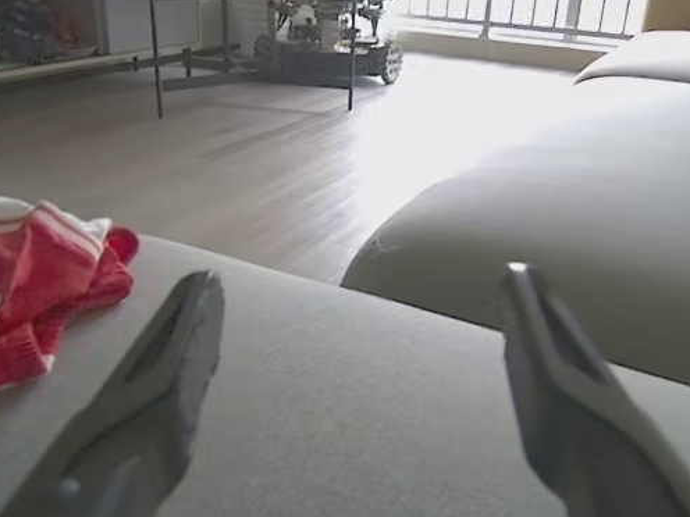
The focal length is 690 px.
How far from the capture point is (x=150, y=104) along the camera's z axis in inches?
101.20

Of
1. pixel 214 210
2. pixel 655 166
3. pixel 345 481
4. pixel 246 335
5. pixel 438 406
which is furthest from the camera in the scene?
pixel 214 210

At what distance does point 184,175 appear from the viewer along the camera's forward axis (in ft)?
6.126

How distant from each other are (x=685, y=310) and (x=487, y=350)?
23.5cm

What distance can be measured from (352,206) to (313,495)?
4.557ft

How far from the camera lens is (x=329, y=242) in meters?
1.498

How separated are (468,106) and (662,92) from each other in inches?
55.69

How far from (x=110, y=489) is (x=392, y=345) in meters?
0.358

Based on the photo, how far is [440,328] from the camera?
458mm

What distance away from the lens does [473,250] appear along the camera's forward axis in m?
0.650

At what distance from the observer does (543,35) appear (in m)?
3.533

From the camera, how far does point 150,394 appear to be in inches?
3.38

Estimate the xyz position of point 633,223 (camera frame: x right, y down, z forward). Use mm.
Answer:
(284, -35, 679)

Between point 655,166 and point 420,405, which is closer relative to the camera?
point 420,405

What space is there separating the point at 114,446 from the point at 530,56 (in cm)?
370.9

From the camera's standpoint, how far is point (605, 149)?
0.909 meters

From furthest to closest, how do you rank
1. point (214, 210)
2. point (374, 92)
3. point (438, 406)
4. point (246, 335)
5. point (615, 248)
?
point (374, 92), point (214, 210), point (615, 248), point (246, 335), point (438, 406)

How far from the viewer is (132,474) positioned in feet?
0.262

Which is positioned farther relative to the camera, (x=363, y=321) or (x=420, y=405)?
(x=363, y=321)

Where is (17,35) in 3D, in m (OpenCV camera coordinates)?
(-1.148, -0.778, 2.345)

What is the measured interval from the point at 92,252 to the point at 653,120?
930 mm

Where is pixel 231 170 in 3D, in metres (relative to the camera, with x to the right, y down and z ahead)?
(-0.314, -0.245, 1.918)

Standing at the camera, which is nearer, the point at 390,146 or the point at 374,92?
the point at 390,146
